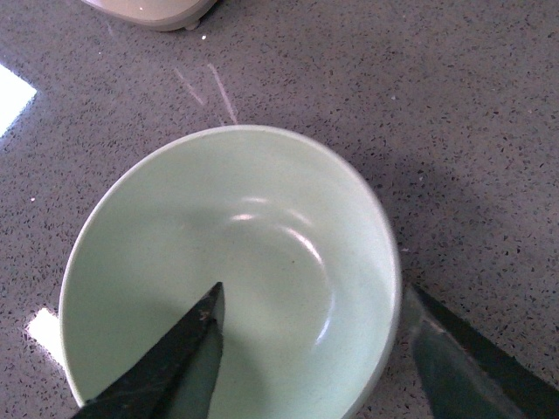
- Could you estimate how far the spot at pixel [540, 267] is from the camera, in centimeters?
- Approx. 17.7 cm
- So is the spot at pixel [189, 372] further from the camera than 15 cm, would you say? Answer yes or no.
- No
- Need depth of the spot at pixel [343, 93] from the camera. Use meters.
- Approx. 0.234 m
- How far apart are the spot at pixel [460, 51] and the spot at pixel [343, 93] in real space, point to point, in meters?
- Approx. 0.080 m
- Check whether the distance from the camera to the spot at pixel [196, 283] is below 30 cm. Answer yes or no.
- Yes
